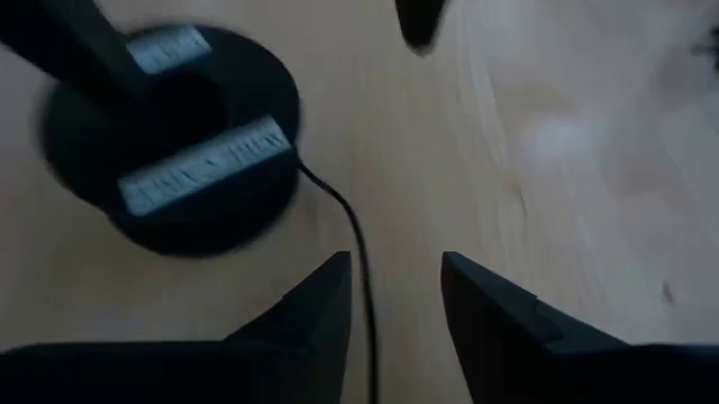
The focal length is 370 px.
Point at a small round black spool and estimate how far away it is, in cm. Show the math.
Location: (230, 89)
Edges: (77, 195), (299, 100)
Apparent size = √((299 - 77)² + (195 - 100)²) = 241 px
Real size ≈ 6.4 cm
Depth = focal length × real size / apparent size = 370 × 6.4 / 241 = 9.8 cm
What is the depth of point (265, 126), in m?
0.11
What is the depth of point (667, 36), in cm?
21.9
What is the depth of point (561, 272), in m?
0.14
